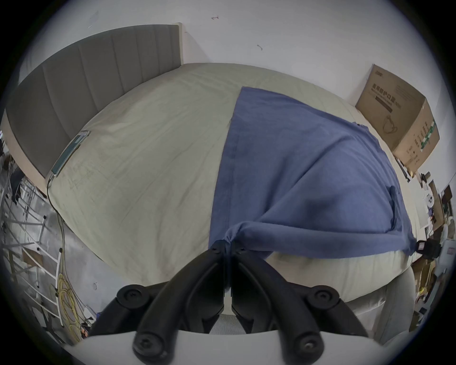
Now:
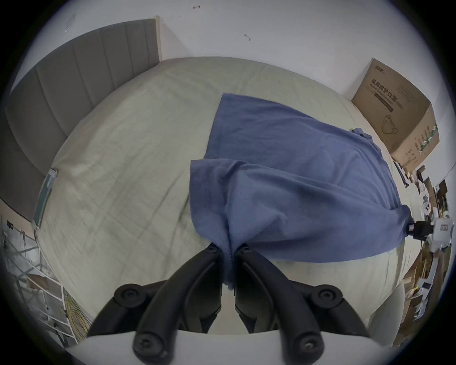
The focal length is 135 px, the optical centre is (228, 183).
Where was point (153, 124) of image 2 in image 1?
[188, 100]
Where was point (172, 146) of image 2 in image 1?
[206, 112]
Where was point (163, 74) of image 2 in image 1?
[188, 73]
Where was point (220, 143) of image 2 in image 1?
[242, 113]
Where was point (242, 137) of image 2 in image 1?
[258, 111]
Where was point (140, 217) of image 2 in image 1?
[179, 147]
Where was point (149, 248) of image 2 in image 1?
[185, 165]
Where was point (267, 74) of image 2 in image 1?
[277, 78]
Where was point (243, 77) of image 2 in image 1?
[256, 79]
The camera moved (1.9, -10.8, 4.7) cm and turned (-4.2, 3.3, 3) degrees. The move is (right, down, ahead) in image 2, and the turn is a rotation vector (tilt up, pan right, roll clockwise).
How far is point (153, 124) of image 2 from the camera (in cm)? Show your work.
Same point in image 1: (188, 100)
Lens distortion: too large to triangulate
Estimated depth ≈ 22.5 cm
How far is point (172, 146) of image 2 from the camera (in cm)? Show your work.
Same point in image 1: (206, 112)
Lens distortion: too large to triangulate
Estimated depth ≈ 20.0 cm
